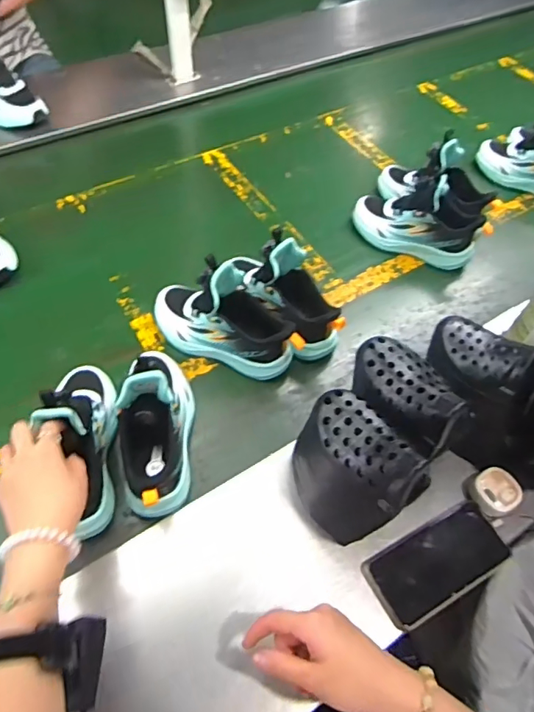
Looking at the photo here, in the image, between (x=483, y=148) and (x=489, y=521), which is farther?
(x=483, y=148)

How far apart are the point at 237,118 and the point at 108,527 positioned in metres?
0.992

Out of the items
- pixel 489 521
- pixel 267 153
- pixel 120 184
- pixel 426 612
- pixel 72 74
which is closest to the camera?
pixel 426 612

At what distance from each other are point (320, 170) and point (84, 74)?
0.792 m

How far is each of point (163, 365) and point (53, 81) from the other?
3.491 feet

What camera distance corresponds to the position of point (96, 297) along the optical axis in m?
0.751

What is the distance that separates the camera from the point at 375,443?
1.499ft

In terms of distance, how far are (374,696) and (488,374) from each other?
0.339m

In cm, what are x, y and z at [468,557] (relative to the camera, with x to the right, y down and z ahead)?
(22.4, 22.4, 54.3)

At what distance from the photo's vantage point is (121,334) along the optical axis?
715 mm

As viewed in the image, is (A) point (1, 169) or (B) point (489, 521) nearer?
(B) point (489, 521)

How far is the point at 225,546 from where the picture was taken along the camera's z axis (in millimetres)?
575

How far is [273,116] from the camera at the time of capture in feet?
3.831

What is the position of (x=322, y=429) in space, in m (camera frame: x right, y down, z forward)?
(0.055, 0.072, 0.485)

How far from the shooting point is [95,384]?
2.035ft

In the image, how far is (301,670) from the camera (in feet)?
1.285

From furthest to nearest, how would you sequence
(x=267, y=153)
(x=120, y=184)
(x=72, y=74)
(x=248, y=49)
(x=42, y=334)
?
(x=72, y=74), (x=248, y=49), (x=267, y=153), (x=120, y=184), (x=42, y=334)

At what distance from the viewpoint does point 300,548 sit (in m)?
0.562

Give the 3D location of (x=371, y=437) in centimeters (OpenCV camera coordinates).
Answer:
(9.9, 7.7, 46.1)

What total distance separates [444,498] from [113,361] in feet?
1.558

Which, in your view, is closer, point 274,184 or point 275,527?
point 275,527

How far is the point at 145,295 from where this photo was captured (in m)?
0.757

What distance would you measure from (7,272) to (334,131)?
0.711 metres
